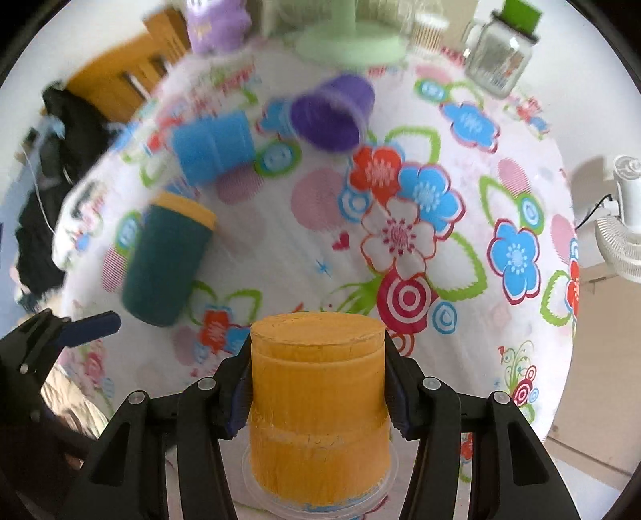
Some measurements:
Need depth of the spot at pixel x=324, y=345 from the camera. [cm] 7.5 centimetres
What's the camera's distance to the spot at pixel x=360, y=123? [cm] 17.2 centimetres
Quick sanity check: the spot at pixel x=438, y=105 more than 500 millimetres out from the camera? no
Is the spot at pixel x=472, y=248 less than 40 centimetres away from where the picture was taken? yes
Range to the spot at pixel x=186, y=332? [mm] 209 millimetres
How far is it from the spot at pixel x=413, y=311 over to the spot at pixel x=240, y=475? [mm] 235 millimetres
